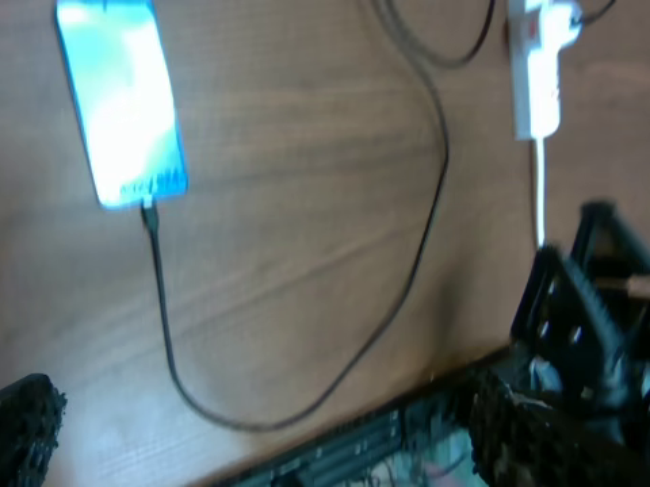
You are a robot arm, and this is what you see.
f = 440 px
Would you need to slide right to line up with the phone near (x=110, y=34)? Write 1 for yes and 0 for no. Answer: 0
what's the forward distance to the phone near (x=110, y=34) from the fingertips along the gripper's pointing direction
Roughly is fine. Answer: 31 centimeters
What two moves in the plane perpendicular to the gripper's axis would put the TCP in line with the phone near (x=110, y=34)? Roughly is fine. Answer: 13 centimeters to the left, 7 centimeters up
